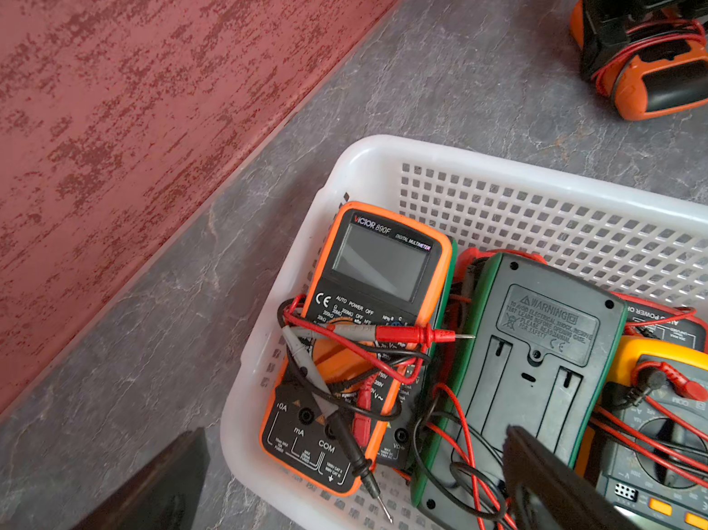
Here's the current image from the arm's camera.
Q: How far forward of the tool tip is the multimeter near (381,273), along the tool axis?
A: It's 113 mm.
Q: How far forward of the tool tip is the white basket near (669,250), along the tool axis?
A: It's 144 mm.
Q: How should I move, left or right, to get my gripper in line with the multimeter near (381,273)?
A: Confirmed: right.
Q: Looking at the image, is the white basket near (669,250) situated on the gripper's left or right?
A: Right.
